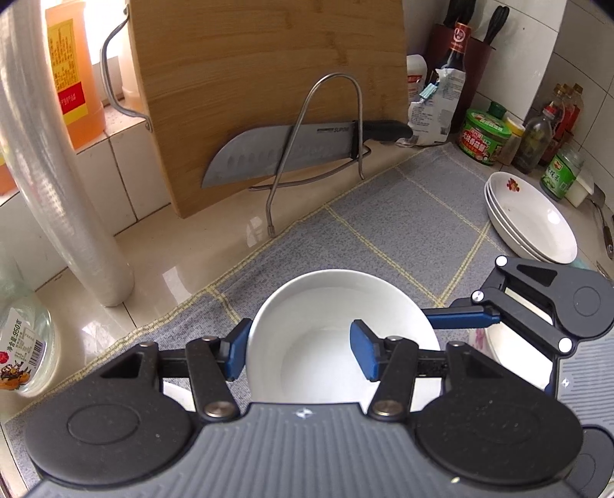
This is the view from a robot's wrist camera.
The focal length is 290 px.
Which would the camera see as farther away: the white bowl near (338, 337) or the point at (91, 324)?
The point at (91, 324)
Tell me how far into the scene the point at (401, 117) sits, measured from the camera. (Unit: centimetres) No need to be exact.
36 cm
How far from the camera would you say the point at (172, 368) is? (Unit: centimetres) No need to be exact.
9 cm
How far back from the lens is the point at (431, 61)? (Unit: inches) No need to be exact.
16 in
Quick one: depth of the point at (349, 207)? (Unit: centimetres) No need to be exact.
32 cm
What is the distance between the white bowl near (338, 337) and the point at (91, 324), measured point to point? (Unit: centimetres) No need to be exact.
21 cm
